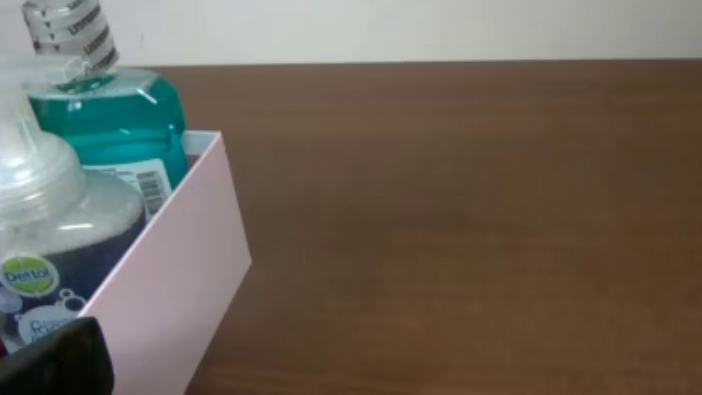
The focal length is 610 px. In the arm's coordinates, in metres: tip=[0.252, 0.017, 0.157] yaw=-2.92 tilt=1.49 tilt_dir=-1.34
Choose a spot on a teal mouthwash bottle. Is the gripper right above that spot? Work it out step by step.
Teal mouthwash bottle: at (116, 114)
Where the gripper would land: below the picture
Offset right in the picture ≈ -0.134 m
Offset up in the picture ≈ 0.178 m
Picture right, in the arm's axes = (cos(yaw), sin(yaw)) = (cos(-2.92), sin(-2.92)) = (-0.976, -0.220)
Picture up, in the arm's axes = (-sin(yaw), cos(yaw)) = (0.220, -0.976)
Move = offset right × picture right + offset up × picture up = -0.134 × (-0.976, -0.220) + 0.178 × (0.220, -0.976) = (0.170, -0.144) m
New position = tip + move = (0.252, 0.017) + (0.170, -0.144) = (0.422, -0.127) m
Distance to move = √(0.170² + (-0.144)²) = 0.223 m
Lined up (within 0.02 m)? 0.223 ≥ 0.02, so no
